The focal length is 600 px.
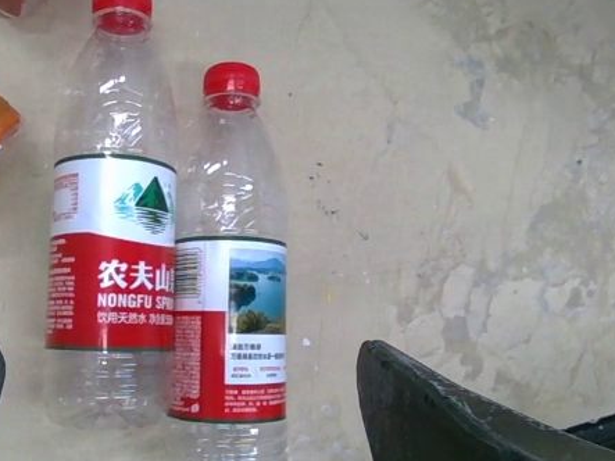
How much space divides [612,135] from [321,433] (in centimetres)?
37.9

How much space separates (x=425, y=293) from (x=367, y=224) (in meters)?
0.066

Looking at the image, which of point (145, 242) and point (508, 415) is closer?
point (508, 415)

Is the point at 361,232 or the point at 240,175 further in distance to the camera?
the point at 361,232

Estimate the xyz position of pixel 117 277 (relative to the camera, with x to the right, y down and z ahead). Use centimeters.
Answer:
(-8.6, 2.1, 26.1)

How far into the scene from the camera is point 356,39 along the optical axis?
43.7 centimetres

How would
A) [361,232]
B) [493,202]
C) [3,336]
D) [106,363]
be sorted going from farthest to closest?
1. [493,202]
2. [361,232]
3. [3,336]
4. [106,363]

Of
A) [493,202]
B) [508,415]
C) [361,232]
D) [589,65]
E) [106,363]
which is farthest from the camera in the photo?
[589,65]

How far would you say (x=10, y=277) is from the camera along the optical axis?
292 millimetres

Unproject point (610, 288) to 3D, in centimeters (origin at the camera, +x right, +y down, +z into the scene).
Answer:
(24.5, 4.8, 53.6)

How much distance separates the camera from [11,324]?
0.949 ft

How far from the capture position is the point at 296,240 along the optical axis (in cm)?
38.7

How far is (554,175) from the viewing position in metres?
0.521

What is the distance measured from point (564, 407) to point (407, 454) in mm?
420

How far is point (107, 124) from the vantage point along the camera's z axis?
273mm

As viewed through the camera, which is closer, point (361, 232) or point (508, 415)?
point (508, 415)

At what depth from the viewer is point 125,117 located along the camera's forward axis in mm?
277

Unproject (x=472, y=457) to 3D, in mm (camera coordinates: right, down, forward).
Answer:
(24, 33, 91)

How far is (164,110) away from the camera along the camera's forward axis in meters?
0.295

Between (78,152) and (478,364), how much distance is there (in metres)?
0.319

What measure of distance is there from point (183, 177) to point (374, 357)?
21.3 centimetres

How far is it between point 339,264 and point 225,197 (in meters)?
0.119

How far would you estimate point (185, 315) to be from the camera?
29.3 cm
